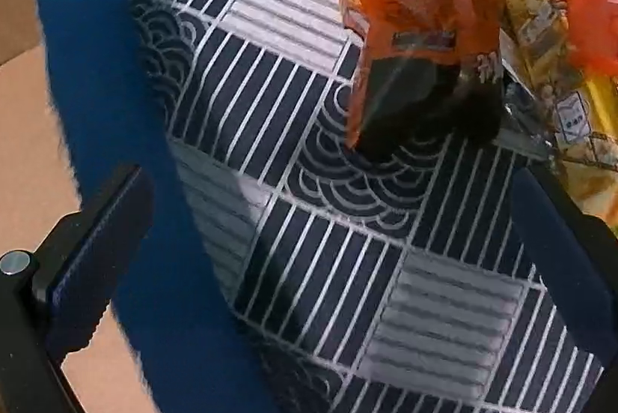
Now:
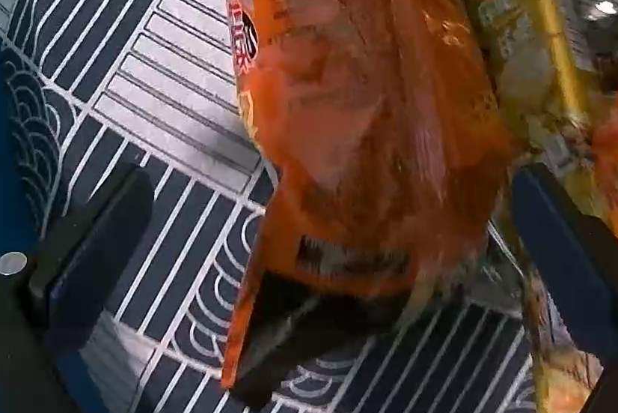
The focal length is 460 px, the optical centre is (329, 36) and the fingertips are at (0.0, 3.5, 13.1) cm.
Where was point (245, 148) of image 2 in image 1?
[333, 43]
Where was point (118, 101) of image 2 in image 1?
[239, 17]
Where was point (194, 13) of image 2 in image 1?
out of view
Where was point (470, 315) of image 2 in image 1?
[503, 157]
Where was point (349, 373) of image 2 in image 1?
[420, 208]
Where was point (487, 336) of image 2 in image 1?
[518, 174]
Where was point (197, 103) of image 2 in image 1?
[296, 15]
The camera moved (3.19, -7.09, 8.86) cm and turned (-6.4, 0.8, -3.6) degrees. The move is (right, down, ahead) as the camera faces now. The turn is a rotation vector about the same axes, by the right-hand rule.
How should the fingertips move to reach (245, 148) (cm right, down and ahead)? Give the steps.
Same point in image 1: (333, 43)
Lens distortion: small
With the camera's turn undone = (333, 43) rotated by (6.4, -0.8, 3.6) degrees = (328, -8)
Parallax in y = -8 − 148 = -156 px
Pixels from centre = -8 − 36 = -44 px
Depth = (focal length × move down − pixels from centre × move ahead) / parallax = (460 × (-7.09) − (-44) × 8.86) / (-156) = (-3261.4 − (-389.84)) / (-156) = -2871.56 / (-156) = 18.4 cm
Right of the camera ≈ -3.5 cm
Down from the camera ≈ 4.6 cm
Offset = (right, down, depth) − fingertips = (-3.5, 4.6, 18.4) − (0.0, 3.5, 13.1) = (-3.5, 1.1, 5.3) cm
Between the fingers? no
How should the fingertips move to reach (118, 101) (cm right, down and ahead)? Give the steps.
Same point in image 1: (239, 17)
Lens distortion: noticeable, but triangulation still works here
With the camera's turn undone = (239, 17) rotated by (6.4, -0.8, 3.6) degrees = (234, -41)
Parallax in y = -41 − 101 = -142 px
Pixels from centre = -41 − 36 = -77 px
Depth = (focal length × move down − pixels from centre × move ahead) / parallax = (460 × (-7.09) − (-77) × 8.86) / (-142) = (-3261.4 − (-682.22)) / (-142) = -2579.18 / (-142) = 18.2 cm
Right of the camera ≈ -9.1 cm
Down from the camera ≈ 2.8 cm
Offset = (right, down, depth) − fingertips = (-9.1, 2.8, 18.2) − (0.0, 3.5, 13.1) = (-9.1, -0.7, 5.1) cm
Between the fingers? no
